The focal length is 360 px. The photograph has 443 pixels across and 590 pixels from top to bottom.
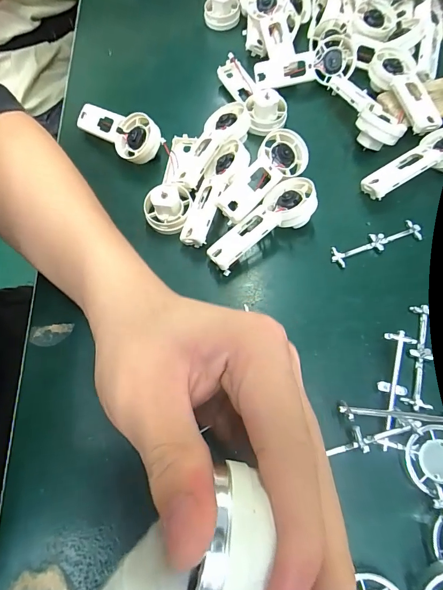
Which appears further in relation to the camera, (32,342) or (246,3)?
(246,3)

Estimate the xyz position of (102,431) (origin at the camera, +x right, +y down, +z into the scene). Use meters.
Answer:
(-0.075, 0.086, 0.229)

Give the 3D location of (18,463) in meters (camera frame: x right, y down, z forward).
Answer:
(-0.125, 0.104, 0.223)

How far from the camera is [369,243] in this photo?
0.897ft

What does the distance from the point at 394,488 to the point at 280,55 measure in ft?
1.191

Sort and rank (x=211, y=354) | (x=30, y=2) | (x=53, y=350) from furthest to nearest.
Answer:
(x=30, y=2) > (x=53, y=350) > (x=211, y=354)

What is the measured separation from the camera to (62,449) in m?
0.225

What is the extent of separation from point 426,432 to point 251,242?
0.533ft

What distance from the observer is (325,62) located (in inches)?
13.21

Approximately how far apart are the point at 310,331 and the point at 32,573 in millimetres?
217

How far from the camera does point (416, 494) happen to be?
207mm

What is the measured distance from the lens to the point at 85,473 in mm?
219

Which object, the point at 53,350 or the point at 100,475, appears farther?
the point at 53,350

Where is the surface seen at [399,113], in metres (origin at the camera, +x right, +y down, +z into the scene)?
(0.154, -0.157, 0.311)

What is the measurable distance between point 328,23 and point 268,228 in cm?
23.0

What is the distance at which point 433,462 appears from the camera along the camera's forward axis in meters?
0.206

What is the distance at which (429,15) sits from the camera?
342 millimetres

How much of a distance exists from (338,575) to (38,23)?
0.751 m

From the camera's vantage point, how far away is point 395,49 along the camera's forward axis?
32.5cm

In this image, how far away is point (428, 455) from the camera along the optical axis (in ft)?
0.681

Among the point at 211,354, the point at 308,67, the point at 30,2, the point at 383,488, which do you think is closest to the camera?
the point at 211,354

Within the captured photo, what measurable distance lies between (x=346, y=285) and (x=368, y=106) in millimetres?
156
